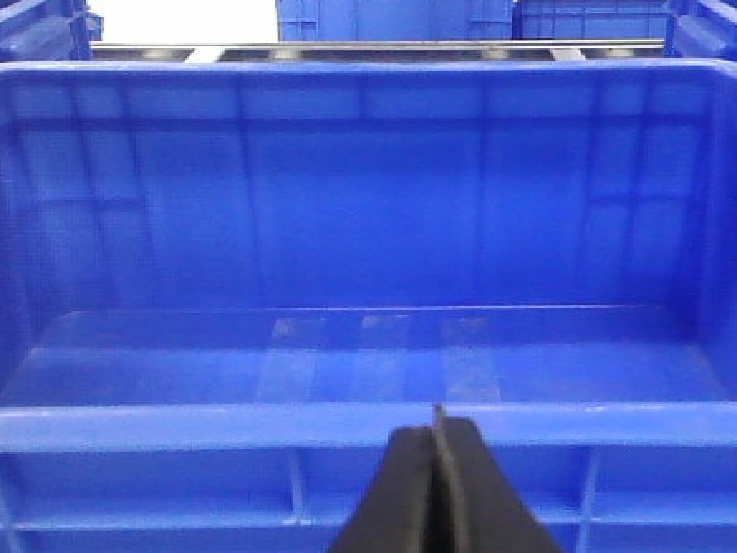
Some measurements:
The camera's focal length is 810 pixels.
<question>Who's farther from the camera here, the point at (196, 194) or the metal bar @ (391, 50)?
a: the point at (196, 194) b: the metal bar @ (391, 50)</question>
<answer>b</answer>
<question>Which is the closer of the two, the point at (383, 434) or the point at (65, 192)?
a: the point at (383, 434) b: the point at (65, 192)</question>
<answer>a</answer>
<question>What distance is the point at (70, 355) from the camera at?
a: 50 centimeters b: 26 centimeters</question>
<answer>a</answer>
<question>Looking at this photo, what's the depth of the point at (330, 459)?
a: 19 centimeters b: 192 centimeters c: 89 centimeters d: 41 centimeters</question>
<answer>a</answer>
<question>Please report the distance between the lens and the point at (259, 285).
a: 79 centimeters b: 52 centimeters</question>
<answer>b</answer>
<question>Guess how far the point at (17, 303) is from the lens.
a: 22 centimeters b: 10 centimeters c: 49 centimeters d: 106 centimeters</question>
<answer>c</answer>
